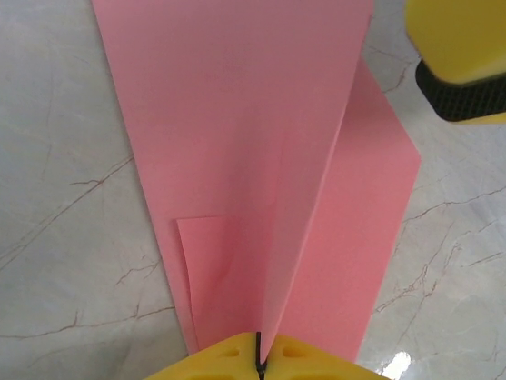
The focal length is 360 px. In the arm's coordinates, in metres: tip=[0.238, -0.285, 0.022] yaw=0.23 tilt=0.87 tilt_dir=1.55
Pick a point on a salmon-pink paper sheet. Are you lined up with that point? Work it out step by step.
Salmon-pink paper sheet: pixel (277, 195)
Going straight down, the gripper lands at: (255, 355)
Offset right in the image ≈ 0.007 m
Offset up in the image ≈ 0.049 m
Image right, in the arm's axes = (cos(yaw), sin(yaw)) = (cos(0.23), sin(0.23)) = (0.974, 0.228)
Image up, in the arm's axes = (-sin(yaw), cos(yaw)) = (-0.228, 0.974)
Move = offset right · image right + offset up · image up = 0.007 · (0.974, 0.228) + 0.049 · (-0.228, 0.974) = (-0.004, 0.049) m
Goal = tip + move = (0.238, -0.285) + (-0.004, 0.049) = (0.234, -0.236) m
Length of the move = √((-0.004)² + 0.049²) = 0.049 m
Lined up (within 0.02 m)? 0.049 ≥ 0.02, so no
